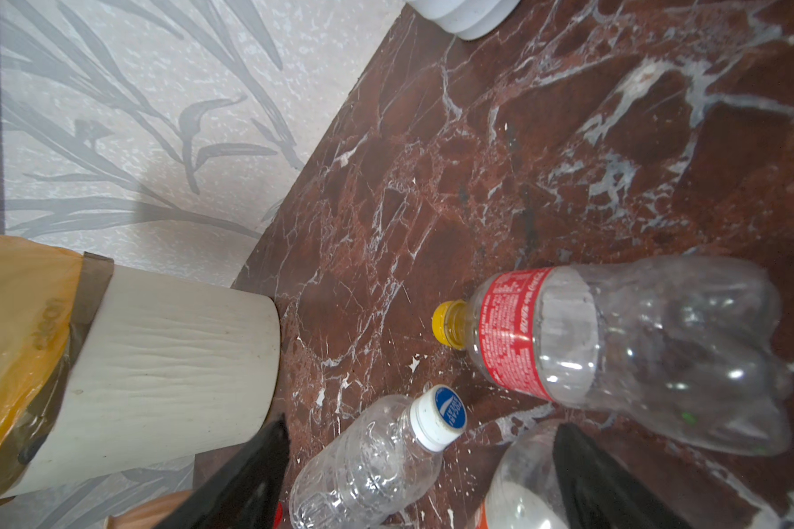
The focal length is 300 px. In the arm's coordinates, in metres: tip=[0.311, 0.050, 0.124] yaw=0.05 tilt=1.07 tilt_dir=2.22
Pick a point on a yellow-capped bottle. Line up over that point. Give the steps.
Yellow-capped bottle: pixel (602, 346)
Where the gripper would land: (560, 408)
Error right in the picture ~ 0.042 m
Error up in the picture ~ 0.026 m
Picture right, in the arm's axes = (cos(yaw), sin(yaw)) = (cos(0.05), sin(0.05)) = (0.999, 0.050)
Picture up, in the arm's axes = (-sin(yaw), cos(yaw)) = (-0.050, 0.999)
Move = error right * picture right + error up * picture up = 0.042 * (0.999, 0.050) + 0.026 * (-0.050, 0.999) = (0.041, 0.028) m
Target = tip + move = (0.311, 0.050) + (0.041, 0.028) = (0.352, 0.078) m
Distance to move = sqrt(0.041**2 + 0.028**2) = 0.050 m
Lined up before the move (within 0.02 m)? 0.050 >= 0.02, so no
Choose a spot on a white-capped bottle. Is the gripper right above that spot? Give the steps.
White-capped bottle: pixel (370, 461)
Where the gripper would land: (560, 408)
Error right in the picture ~ -0.101 m
Error up in the picture ~ -0.030 m
Picture right, in the arm's axes = (cos(yaw), sin(yaw)) = (cos(0.05), sin(0.05)) = (0.999, 0.050)
Picture up, in the arm's axes = (-sin(yaw), cos(yaw)) = (-0.050, 0.999)
Move = error right * picture right + error up * picture up = -0.101 * (0.999, 0.050) + (-0.030) * (-0.050, 0.999) = (-0.099, -0.035) m
Target = tip + move = (0.311, 0.050) + (-0.099, -0.035) = (0.212, 0.015) m
Distance to move = sqrt((-0.099)**2 + (-0.035)**2) = 0.105 m
Lined up (within 0.02 m)? 0.105 >= 0.02, so no
